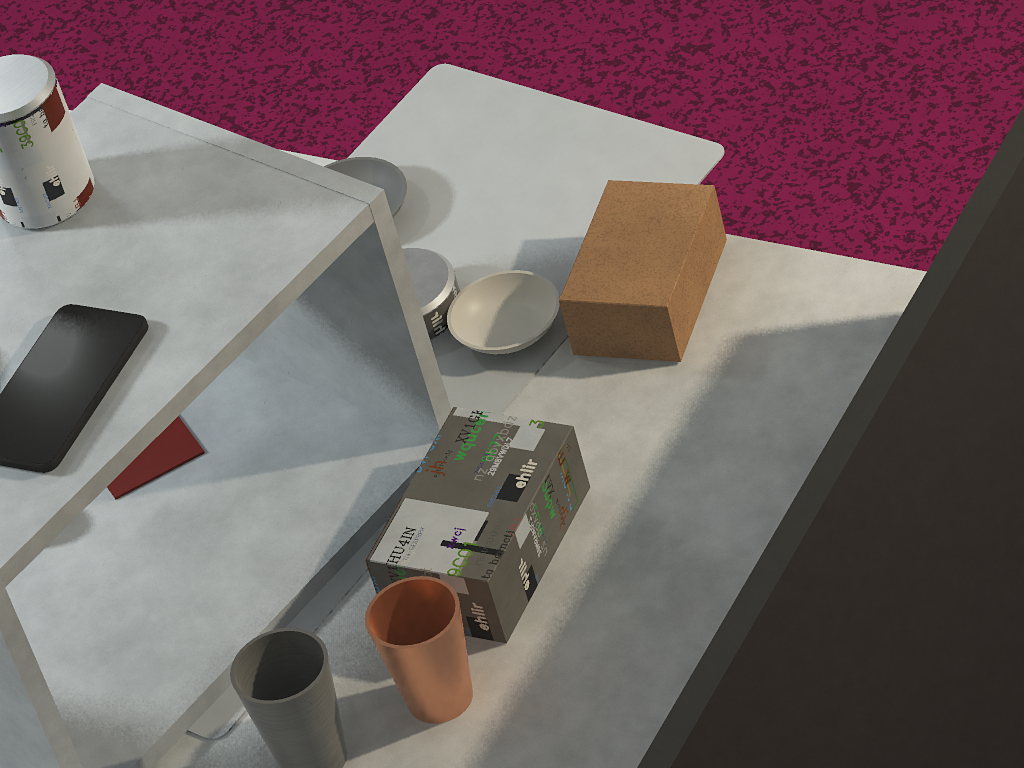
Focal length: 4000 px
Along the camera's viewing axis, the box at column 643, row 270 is 3.04m out.
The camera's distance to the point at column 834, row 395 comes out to 2.99m.
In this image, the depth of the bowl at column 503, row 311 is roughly 3.12m.
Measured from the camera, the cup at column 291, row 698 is 2.74m away.
